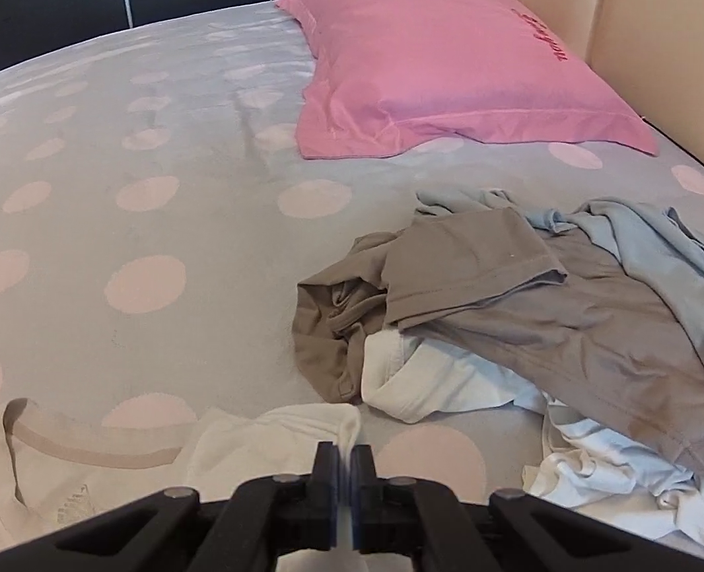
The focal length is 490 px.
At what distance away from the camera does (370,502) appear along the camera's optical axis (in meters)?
0.088

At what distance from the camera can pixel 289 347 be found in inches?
14.29

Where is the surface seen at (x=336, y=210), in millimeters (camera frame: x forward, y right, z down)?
(491, -16, -77)

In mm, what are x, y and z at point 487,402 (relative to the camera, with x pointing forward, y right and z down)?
(321, 94, 79)

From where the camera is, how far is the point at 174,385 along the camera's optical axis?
334mm

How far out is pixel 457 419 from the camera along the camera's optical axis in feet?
1.039

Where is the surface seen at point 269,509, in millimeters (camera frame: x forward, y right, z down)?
(79, -15, 39)

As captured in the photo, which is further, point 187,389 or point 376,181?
point 376,181

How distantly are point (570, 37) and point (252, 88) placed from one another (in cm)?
61.3

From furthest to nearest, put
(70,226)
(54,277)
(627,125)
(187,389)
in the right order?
(627,125)
(70,226)
(54,277)
(187,389)

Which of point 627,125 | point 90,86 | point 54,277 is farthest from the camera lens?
point 90,86

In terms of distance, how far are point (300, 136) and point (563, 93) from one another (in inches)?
14.45

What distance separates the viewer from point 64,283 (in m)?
0.412

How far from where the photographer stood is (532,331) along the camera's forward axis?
28.3 cm

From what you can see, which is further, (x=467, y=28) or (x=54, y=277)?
(x=467, y=28)

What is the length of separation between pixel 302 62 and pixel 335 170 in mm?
414

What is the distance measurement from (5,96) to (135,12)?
133.1 cm

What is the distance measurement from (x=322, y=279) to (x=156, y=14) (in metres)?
2.205

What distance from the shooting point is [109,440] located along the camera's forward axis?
0.296m

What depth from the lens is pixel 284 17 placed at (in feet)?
3.684

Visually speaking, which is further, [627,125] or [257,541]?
[627,125]

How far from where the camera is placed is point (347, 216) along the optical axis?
1.588 ft

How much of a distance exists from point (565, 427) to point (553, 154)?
43.9 cm
